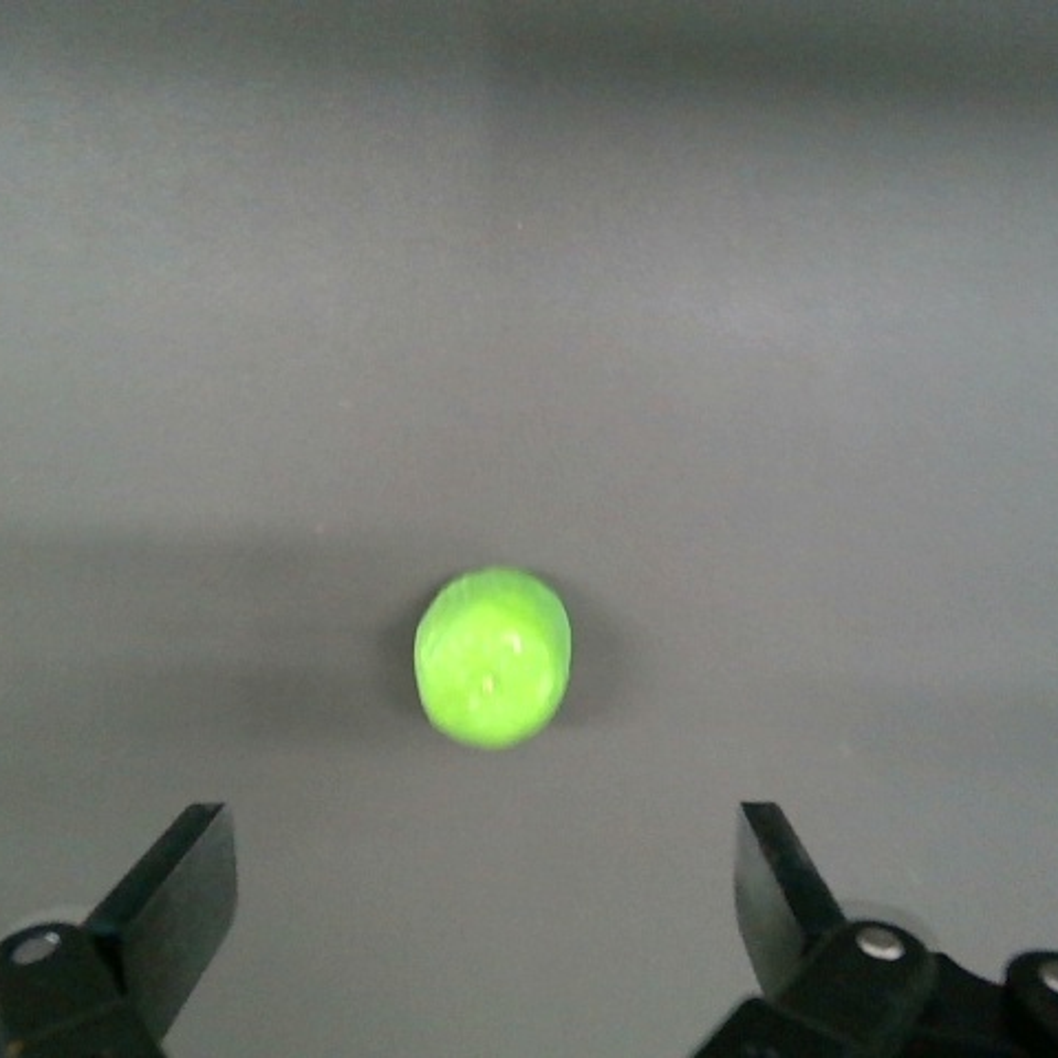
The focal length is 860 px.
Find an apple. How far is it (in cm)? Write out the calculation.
Position in the image: (494, 657)
Edges: (492, 567), (492, 748)
Apparent span = 748 − 567 = 181 px
Physical span ≈ 8.0 cm
Depth = focal length × physical span ÷ apparent span = 860 × 8.0 ÷ 181 = 38.0 cm
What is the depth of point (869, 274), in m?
0.40
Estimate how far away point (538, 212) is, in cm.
39.3
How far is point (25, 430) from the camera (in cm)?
41.6
